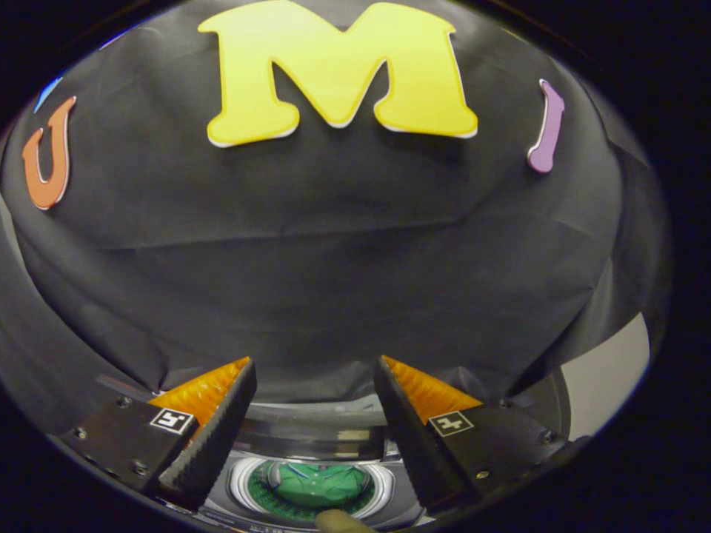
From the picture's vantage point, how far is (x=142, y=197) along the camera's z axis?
0.824 feet

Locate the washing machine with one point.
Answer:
[315, 437]

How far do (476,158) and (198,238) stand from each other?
1.587ft

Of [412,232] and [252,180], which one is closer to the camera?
[252,180]

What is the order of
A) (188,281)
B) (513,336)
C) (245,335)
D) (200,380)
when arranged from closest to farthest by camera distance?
(200,380) < (188,281) < (245,335) < (513,336)

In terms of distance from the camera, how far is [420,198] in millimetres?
351

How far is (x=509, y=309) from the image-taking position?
0.603 m

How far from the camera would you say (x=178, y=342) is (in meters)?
0.526

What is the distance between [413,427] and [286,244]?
0.347 meters

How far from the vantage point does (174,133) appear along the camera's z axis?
0.203m

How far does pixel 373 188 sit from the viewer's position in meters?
0.330

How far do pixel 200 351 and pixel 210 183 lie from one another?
0.583 metres

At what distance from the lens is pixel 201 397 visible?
0.080 meters

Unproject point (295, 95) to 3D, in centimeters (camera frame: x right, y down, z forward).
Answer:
(-6.4, -24.6, 21.5)

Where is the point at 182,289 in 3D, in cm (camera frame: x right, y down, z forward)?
(-35.5, 5.4, 39.8)

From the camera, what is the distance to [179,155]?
230 mm

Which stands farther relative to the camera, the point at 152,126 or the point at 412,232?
the point at 412,232

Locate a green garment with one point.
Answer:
(319, 483)

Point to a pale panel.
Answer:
(608, 370)

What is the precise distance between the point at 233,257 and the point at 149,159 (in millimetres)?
247
